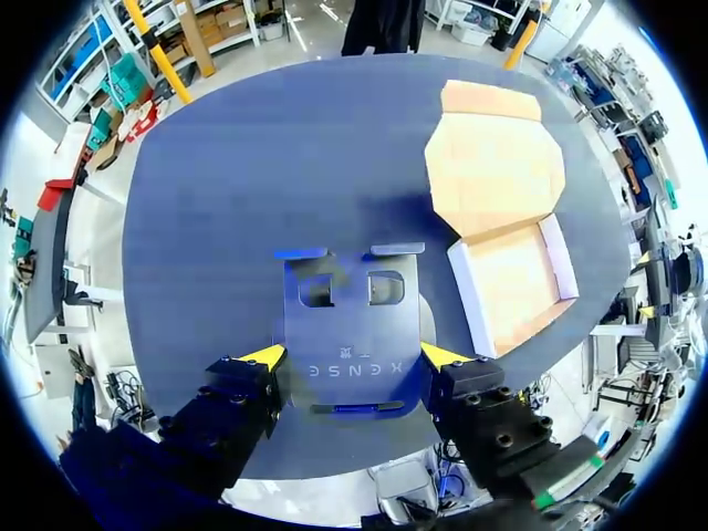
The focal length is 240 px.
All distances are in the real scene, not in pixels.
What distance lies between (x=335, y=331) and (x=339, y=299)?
0.042 feet

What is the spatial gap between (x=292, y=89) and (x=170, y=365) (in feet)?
1.594

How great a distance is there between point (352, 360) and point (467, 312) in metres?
0.219

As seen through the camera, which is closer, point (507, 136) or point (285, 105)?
point (507, 136)

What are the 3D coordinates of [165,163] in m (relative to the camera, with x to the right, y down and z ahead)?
(-0.340, -0.172, 0.285)

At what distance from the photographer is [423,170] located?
296 mm

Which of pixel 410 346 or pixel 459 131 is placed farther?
pixel 459 131

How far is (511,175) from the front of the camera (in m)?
0.222

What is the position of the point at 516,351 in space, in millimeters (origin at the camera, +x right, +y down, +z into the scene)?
(226, 129, 255)

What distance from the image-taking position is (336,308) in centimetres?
8.6

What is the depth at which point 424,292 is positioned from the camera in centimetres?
26.5

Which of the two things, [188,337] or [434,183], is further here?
[188,337]

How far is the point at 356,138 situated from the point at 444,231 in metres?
0.177

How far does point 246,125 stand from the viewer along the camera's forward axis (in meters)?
0.303

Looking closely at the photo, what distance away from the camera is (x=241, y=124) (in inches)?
11.93

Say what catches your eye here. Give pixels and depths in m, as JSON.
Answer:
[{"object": "blue metal phone stand", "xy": [352, 332], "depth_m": 0.087}]

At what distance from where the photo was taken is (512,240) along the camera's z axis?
0.281 m

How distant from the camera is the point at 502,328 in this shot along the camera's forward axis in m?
0.258
